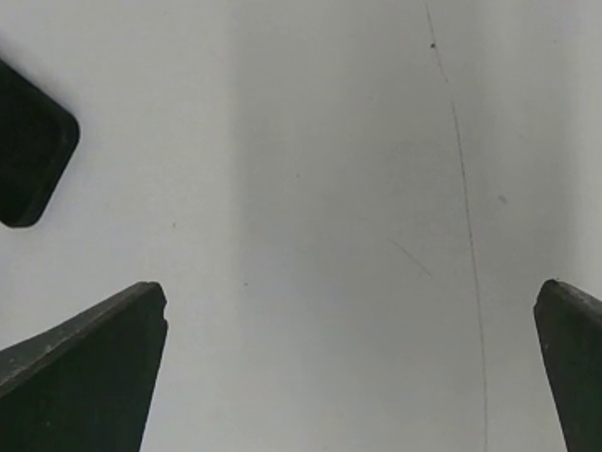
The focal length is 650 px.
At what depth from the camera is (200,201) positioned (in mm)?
343

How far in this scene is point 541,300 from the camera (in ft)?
0.47

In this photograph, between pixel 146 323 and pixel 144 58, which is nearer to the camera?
pixel 146 323

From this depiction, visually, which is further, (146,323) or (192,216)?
(192,216)

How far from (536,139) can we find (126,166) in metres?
0.22

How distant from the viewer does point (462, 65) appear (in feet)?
0.93

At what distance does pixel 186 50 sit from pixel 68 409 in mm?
274

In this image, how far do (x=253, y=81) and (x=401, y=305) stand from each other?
13.4 cm

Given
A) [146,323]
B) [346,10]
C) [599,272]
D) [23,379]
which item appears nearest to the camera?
[23,379]

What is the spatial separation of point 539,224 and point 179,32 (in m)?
0.21

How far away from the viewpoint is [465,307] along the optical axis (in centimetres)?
28.3

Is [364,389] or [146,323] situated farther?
[364,389]

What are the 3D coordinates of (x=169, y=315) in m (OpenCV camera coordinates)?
(-0.070, 0.047, 0.352)

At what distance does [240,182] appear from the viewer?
1.093 ft

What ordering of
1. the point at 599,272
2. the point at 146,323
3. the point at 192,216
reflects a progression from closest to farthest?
1. the point at 146,323
2. the point at 599,272
3. the point at 192,216

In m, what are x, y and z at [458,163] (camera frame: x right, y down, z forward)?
(0.070, -0.029, 0.284)

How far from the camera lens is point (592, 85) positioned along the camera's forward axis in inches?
10.23

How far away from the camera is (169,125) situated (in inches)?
13.85

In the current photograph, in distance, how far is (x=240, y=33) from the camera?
1.093ft

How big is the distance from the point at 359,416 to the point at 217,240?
114 millimetres

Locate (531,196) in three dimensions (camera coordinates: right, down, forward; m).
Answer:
(0.098, -0.013, 0.271)

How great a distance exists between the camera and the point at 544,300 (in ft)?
0.47

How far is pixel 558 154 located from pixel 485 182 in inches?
1.29
